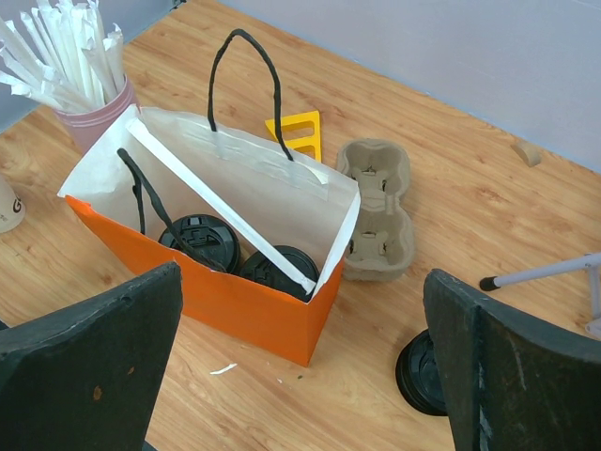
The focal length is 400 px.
Q1. Estimate the distance from the camera to the point at x=485, y=424. In cm, please.
A1. 9.1cm.

Q2. Estimate the distance from the camera to the point at x=450, y=77. In cm, please.
A2. 70.0cm.

Q3. Estimate the distance from the camera to the point at x=570, y=385. In cm, please.
A3. 5.9cm.

Q4. Estimate the distance from the camera to the point at x=173, y=39. In cm, please.
A4. 82.4cm.

Q5. Estimate the distance from the camera to the point at x=401, y=420. In cm, please.
A5. 47.8cm.

Q6. Estimate the distance from the camera to the point at x=477, y=399. In cm, please.
A6. 9.5cm.

